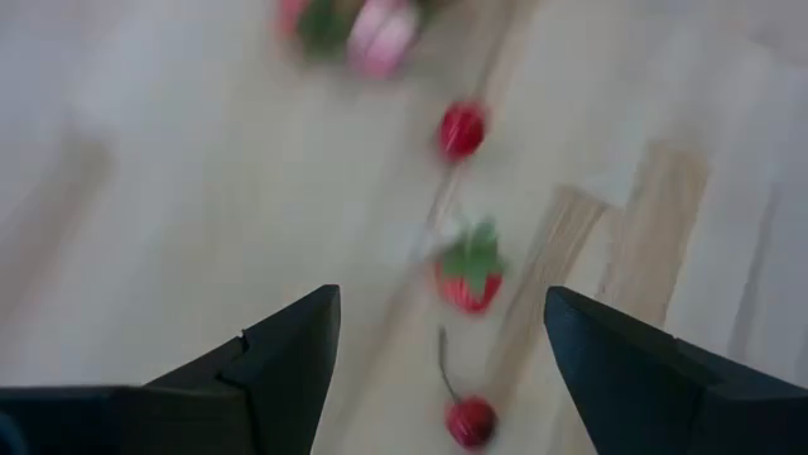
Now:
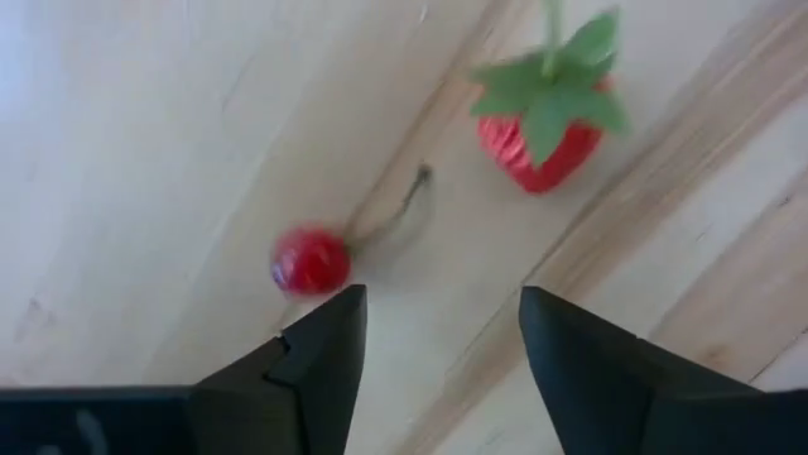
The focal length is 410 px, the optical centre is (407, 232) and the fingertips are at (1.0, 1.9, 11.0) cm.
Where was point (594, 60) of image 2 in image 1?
[487, 243]
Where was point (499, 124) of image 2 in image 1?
[452, 283]
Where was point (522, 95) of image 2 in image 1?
[459, 266]
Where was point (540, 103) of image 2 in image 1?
[470, 268]
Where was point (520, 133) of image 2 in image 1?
[464, 285]
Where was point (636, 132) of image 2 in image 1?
[517, 273]
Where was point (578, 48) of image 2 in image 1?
[479, 238]
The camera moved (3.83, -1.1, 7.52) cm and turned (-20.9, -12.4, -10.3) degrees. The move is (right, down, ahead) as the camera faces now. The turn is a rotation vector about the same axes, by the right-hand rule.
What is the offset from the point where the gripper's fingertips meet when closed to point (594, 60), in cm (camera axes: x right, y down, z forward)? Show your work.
Match in image 1: (487, 243)
Lens distortion: small
Corrected for the turn = (487, 243) rotated by (20.9, 12.4, 10.3) degrees = (603, 109)
Parallax in y = 109 − 60 = 49 px
Pixels from centre = 109 − 232 = -123 px
Depth = (focal length × move down − pixels from centre × move ahead) / parallax = (410 × (-1.1) − (-123) × 7.52) / 49 = (-451 − (-924.96)) / 49 = 473.96 / 49 = 9.7 cm
Right of the camera = (x − centre x) × depth / focal length = (594 − 407) × 9.7 / 410 = 4.4 cm
Down from the camera = (y − centre y) × depth / focal length = (60 − 232) × 9.7 / 410 = -4.1 cm
From the fingertips = (right, down, depth) − fingertips = (4.4, -4.1, 9.7) − (1.0, 1.9, 11.0) = (3.4, -6.0, -1.3) cm
Is that point where the fingertips would close? no
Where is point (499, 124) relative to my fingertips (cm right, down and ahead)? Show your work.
Match in image 1: (452, 283)
Lens distortion: small
Corrected for the turn = (452, 283) rotated by (20.9, 12.4, 10.3) degrees = (551, 147)
Parallax in x = 551 − 499 = 52 px
Pixels from centre = 551 − 407 = 144 px
Depth = (focal length × move right − pixels from centre × move ahead) / parallax = (410 × 3.83 − 144 × 7.52) / 52 = (1570.3 − 1082.88) / 52 = 487.42 / 52 = 9.4 cm
Right of the camera = (x − centre x) × depth / focal length = (499 − 407) × 9.4 / 410 = 2.1 cm
Down from the camera = (y − centre y) × depth / focal length = (124 − 232) × 9.4 / 410 = -2.5 cm
From the fingertips = (right, down, depth) − fingertips = (2.1, -2.5, 9.4) − (1.0, 1.9, 11.0) = (1.1, -4.4, -1.6) cm
Is that point where the fingertips would close? no
